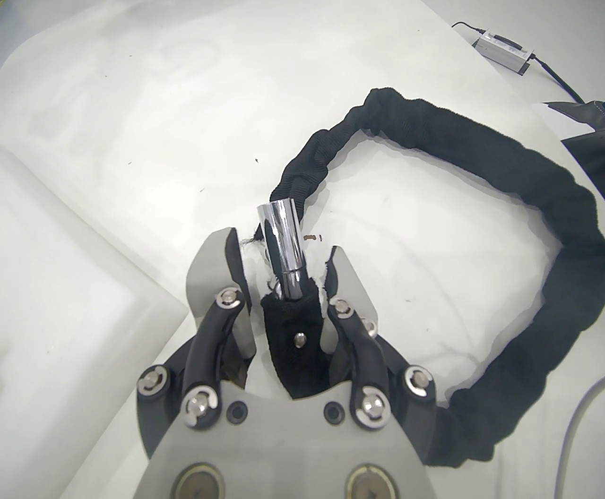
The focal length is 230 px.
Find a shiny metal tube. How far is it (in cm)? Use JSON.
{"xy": [280, 226], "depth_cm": 11.0}
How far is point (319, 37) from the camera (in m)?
0.217
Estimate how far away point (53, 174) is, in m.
0.195
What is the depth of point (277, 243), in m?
0.110
